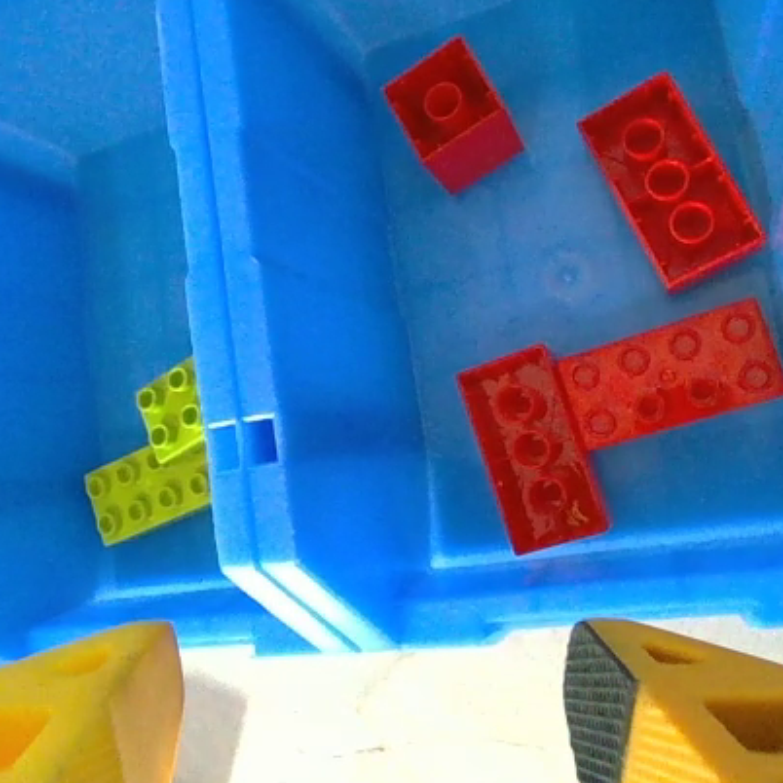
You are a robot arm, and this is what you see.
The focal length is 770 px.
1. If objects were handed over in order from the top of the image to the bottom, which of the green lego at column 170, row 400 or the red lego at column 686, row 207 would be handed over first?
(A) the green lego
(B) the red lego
B
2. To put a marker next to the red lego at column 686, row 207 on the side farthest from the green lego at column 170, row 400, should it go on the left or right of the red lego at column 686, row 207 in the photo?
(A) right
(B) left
A
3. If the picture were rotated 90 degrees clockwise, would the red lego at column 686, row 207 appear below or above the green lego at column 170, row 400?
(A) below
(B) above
A
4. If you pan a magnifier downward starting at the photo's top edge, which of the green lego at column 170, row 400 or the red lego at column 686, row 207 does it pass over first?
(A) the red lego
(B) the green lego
A
